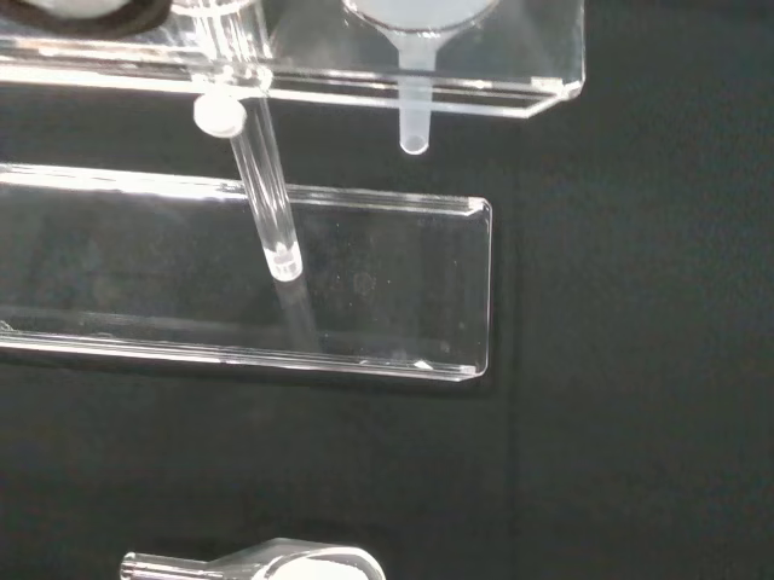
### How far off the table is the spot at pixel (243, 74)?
179 mm.

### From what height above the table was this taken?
321 mm.

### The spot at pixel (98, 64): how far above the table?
177 mm.

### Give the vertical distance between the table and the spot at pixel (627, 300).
0 mm.

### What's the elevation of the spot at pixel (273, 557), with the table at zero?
21 mm.

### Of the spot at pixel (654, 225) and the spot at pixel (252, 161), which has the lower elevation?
The spot at pixel (654, 225).

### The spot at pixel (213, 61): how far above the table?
179 mm.

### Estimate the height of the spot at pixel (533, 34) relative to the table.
184 mm.

